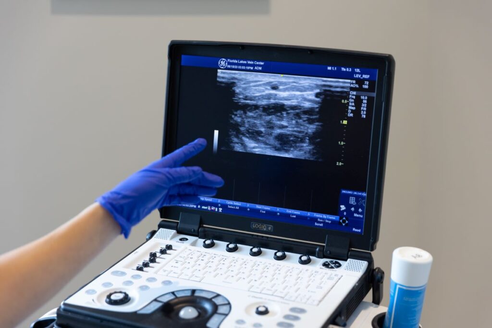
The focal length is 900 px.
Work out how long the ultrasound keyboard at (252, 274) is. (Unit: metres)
about 0.24 meters
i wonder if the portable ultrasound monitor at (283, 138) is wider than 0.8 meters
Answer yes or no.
no
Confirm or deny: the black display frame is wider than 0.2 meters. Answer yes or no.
yes
